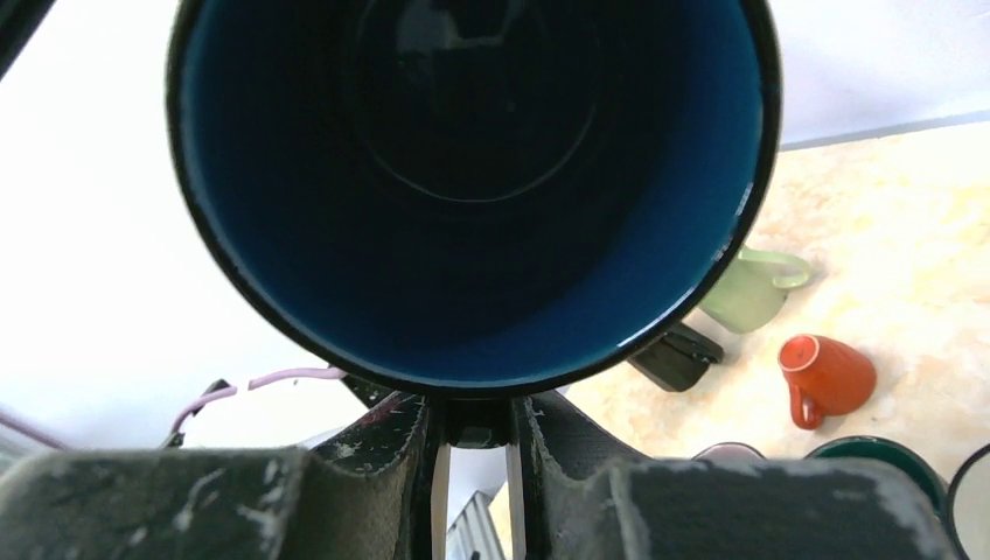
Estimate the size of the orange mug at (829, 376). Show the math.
Real size ≈ 6.8 cm
Endpoints: (790, 385), (874, 366)
Size in pixels = sqrt((874 - 790)^2 + (385 - 366)^2) = 86 px
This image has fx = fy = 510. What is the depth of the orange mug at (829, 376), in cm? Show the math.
Depth = focal length * real size / size in pixels = 510 * 6.8 / 86 = 40.3 cm
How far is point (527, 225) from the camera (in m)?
0.139
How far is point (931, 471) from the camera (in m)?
0.272
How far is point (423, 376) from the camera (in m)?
0.099
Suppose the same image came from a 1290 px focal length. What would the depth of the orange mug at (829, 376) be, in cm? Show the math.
Depth = focal length * real size / size in pixels = 1290 * 6.8 / 86 = 102.0 cm
